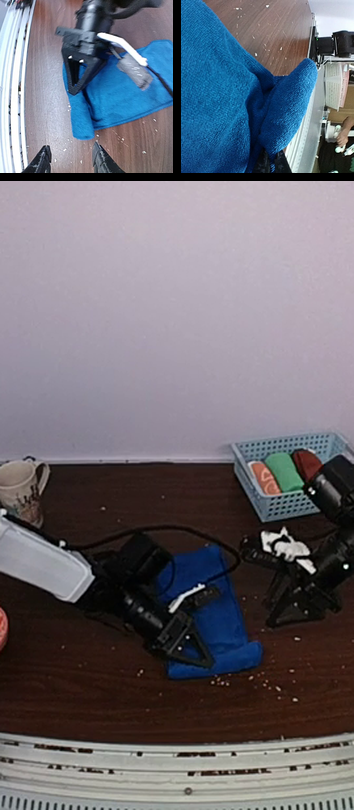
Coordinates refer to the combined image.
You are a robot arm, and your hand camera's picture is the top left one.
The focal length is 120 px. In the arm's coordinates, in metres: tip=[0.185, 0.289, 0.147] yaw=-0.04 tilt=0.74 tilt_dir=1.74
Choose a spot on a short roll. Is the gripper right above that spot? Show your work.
Short roll: pixel (82, 120)
Spot straight below the gripper: (83, 137)
Gap right in the image ~ -0.001 m
Gap up in the image ~ 0.027 m
Image right, in the arm's axes = (cos(yaw), sin(yaw)) = (cos(-0.04), sin(-0.04)) = (0.999, -0.040)
Image up, in the arm's axes = (-sin(yaw), cos(yaw)) = (0.040, 0.999)
Move = gap right * image right + gap up * image up = -0.001 * (0.999, -0.040) + 0.027 * (0.040, 0.999) = (0.000, 0.027) m
Target = tip + move = (0.185, 0.289) + (0.000, 0.027) = (0.185, 0.316) m
Distance to move = sqrt(0.000**2 + 0.027**2) = 0.027 m
Lined up (within 0.02 m)? 0.027 >= 0.02, so no
